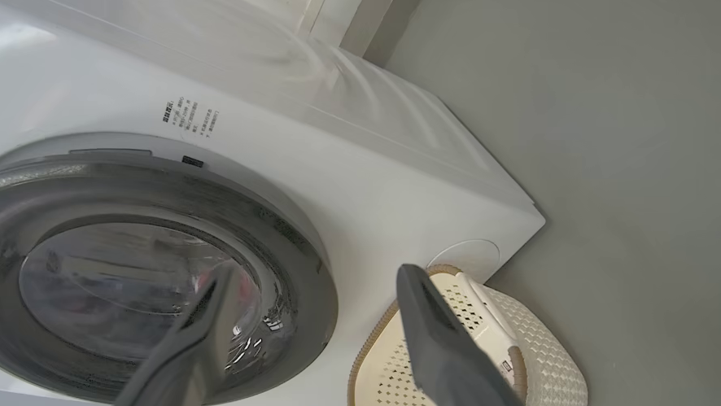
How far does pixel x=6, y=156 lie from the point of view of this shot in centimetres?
34.4 centimeters.

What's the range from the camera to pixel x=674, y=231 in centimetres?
46.4 centimeters.

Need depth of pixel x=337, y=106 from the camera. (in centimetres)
48.9 centimeters.

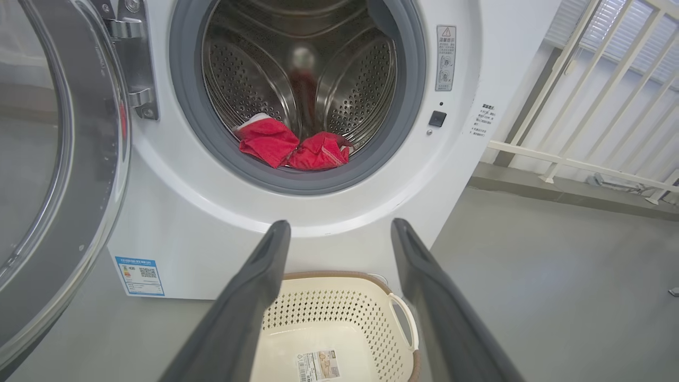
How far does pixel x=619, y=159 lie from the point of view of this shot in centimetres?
171.2 centimeters.

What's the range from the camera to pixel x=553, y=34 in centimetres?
122.1 centimeters.

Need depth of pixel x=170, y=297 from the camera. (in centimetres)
52.8 centimeters.

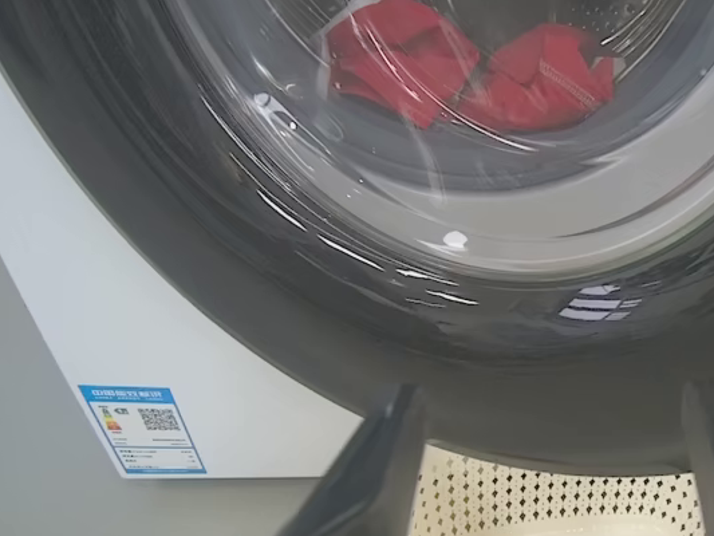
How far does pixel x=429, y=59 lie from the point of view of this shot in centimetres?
44.8 centimeters.

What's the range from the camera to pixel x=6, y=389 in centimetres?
78.2 centimeters.

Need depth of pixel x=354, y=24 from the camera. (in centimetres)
44.0 centimeters.

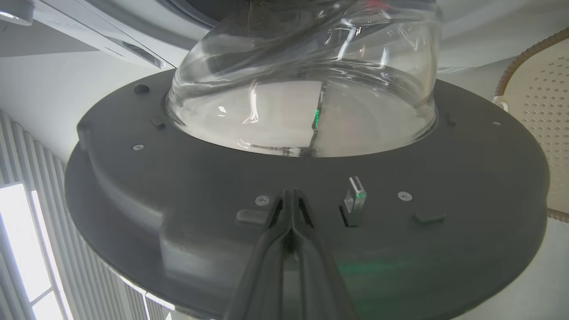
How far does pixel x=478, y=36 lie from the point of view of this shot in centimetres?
32.5 centimeters.

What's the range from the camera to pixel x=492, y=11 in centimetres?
26.1 centimeters.

